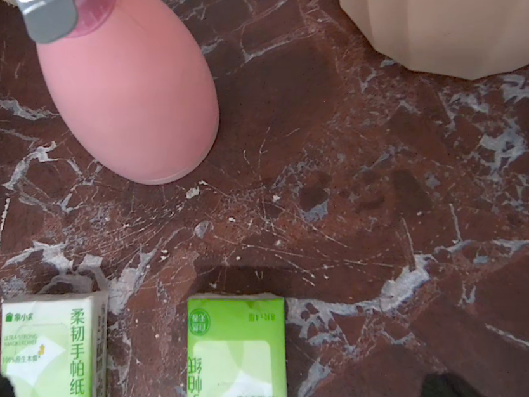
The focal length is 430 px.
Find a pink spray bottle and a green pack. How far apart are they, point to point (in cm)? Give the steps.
Pink spray bottle: at (122, 61), depth ≈ 16.6 cm
Green pack: at (236, 325), depth ≈ 22.4 cm
Gap in the image plane ≈ 12.8 cm
Depth gap = 22.4 − 16.6 = 5.8 cm
Straight-line distance = √(gap in the image plane² + depth gap²) = √(12.8² + 5.8²) = 14.1 cm
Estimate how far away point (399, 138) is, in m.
0.266
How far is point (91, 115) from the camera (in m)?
0.190
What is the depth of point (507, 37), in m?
0.190
